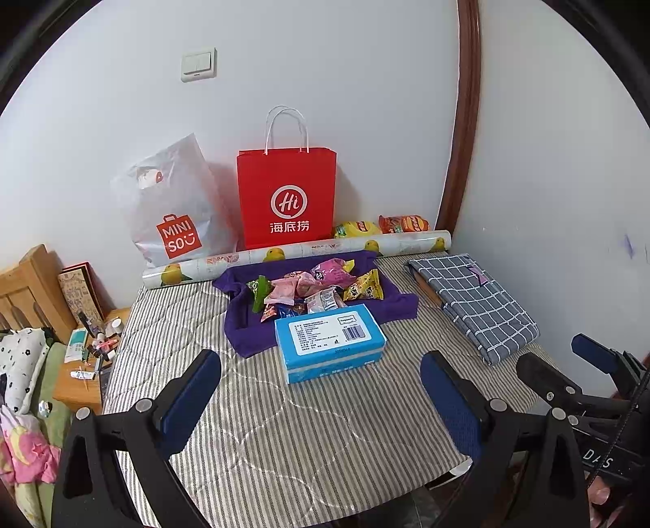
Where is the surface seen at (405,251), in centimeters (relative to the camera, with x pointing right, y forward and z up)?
(24.1, 67.2, 8.7)

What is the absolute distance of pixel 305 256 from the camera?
58.5cm

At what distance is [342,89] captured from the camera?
0.506 m

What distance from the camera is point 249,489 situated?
0.218m

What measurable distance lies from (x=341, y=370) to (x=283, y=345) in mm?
103

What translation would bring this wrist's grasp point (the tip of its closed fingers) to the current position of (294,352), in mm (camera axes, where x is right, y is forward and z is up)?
(-35, 206, -64)

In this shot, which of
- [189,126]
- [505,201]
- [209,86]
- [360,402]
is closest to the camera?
[360,402]

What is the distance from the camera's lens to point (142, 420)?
2.20 inches

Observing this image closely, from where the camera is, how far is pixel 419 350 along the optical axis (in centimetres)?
41.7

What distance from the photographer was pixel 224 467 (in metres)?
0.237

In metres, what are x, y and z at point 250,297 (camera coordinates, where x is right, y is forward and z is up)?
(-0.142, 0.497, -0.032)

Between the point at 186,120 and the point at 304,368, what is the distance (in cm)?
61.0

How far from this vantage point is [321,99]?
0.513 metres

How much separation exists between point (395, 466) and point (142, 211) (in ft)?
2.120

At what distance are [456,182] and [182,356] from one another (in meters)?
0.925

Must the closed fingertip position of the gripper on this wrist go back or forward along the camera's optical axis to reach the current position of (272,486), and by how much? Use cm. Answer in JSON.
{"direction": "forward", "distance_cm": 9.5}

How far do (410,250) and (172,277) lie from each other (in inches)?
24.69

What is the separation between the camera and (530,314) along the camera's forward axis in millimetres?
535

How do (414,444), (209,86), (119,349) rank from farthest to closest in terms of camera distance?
(209,86), (119,349), (414,444)

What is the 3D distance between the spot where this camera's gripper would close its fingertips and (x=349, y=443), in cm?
23.8

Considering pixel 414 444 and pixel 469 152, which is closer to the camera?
pixel 414 444

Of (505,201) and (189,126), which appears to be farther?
(505,201)

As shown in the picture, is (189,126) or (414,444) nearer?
(414,444)

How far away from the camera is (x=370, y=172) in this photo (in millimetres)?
681

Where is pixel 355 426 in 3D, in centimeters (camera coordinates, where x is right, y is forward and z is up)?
(4.9, 30.2, -20.0)

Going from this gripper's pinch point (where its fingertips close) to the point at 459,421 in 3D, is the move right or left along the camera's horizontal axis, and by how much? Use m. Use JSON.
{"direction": "right", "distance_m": 0.050}

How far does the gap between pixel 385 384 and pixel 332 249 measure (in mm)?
349
